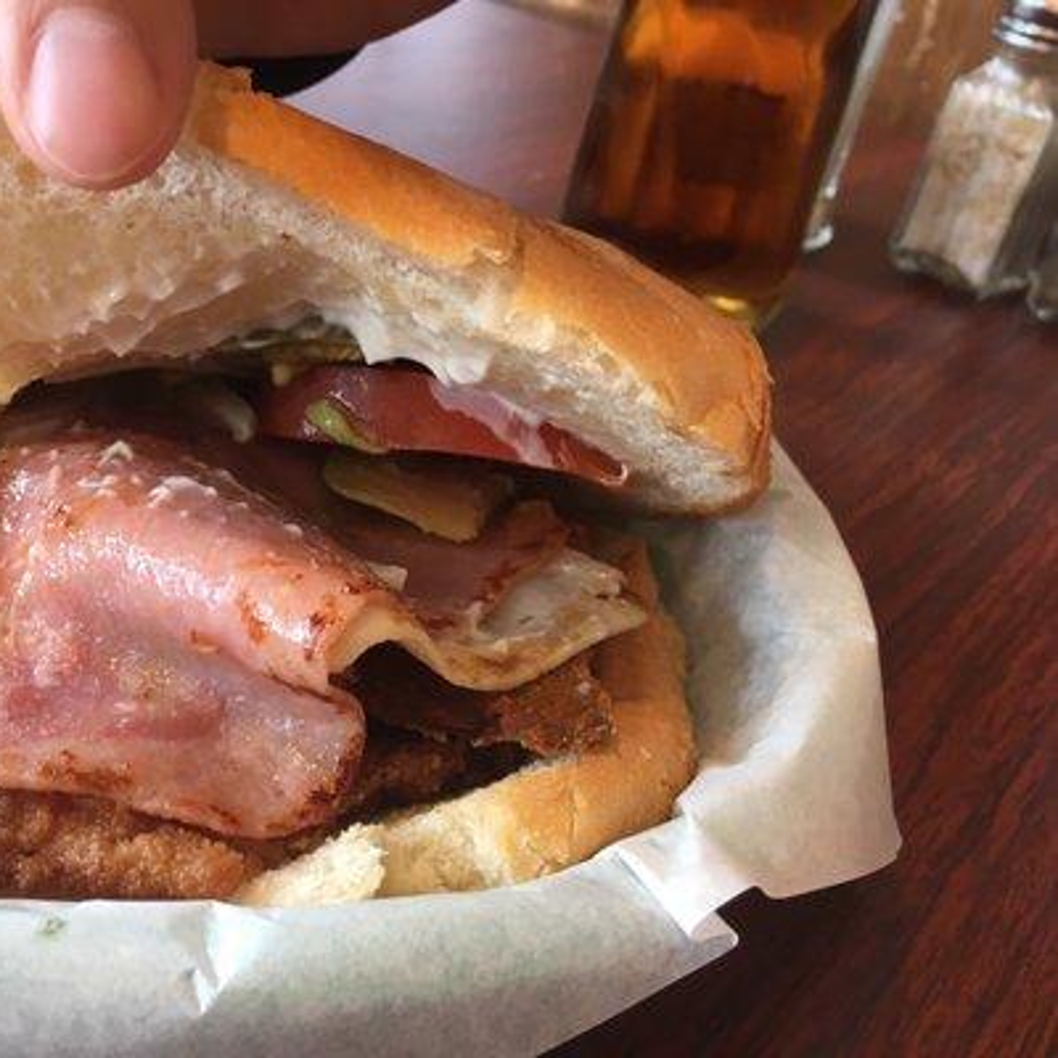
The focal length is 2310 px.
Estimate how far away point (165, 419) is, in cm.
29.3
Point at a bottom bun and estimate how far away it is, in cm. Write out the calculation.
Position in the image: (527, 797)
Edge pixels: (242, 903), (681, 691)
Apparent size = √((681 - 242)² + (903 - 691)²) = 488 px
Actual size ≈ 5.4 cm
Depth = focal length · actual size / apparent size = 2310 · 5.4 / 488 = 25.6 cm
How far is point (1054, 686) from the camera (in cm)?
33.8
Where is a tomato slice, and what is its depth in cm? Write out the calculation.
Position in the image: (424, 421)
Edge pixels: (263, 390), (625, 469)
Apparent size = √((625 - 263)² + (469 - 390)²) = 371 px
Actual size ≈ 4.4 cm
Depth = focal length · actual size / apparent size = 2310 · 4.4 / 371 = 27.4 cm
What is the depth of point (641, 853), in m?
0.25
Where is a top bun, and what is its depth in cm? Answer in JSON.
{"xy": [281, 265], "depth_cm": 26.7}
